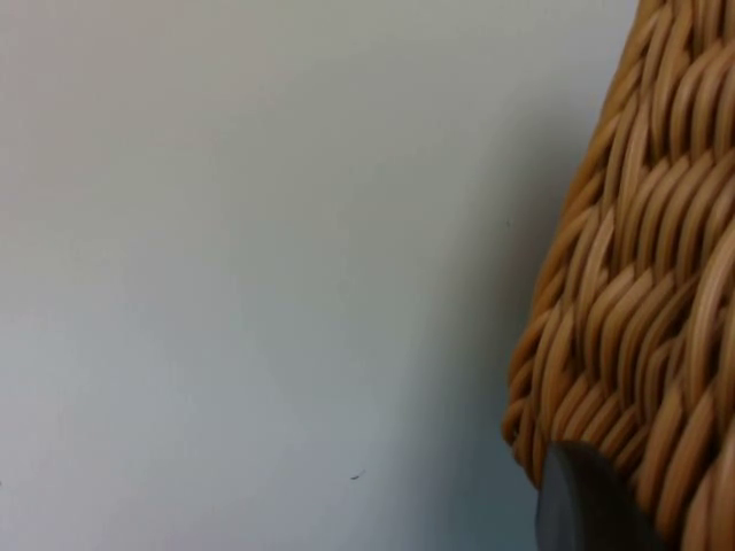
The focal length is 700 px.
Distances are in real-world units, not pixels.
What's the spatial distance between point <581, 361> and point <338, 80>? Roughly is fine. 11 cm
Does the camera see point <511, 186> from a shorter distance than point <570, 499>? Return a boolean. false
Tell me whether point <392, 334> is closer to the camera than point <338, 80>. Return a boolean. false
Compute the depth of point <581, 361> in camera coordinates. Roughly is fine. 14 cm
Of the two, point <586, 77> and point <416, 290>, which is closest to the camera? point <416, 290>
How far is point <416, 290> from point <570, 499>? Roughly is fine. 14 cm
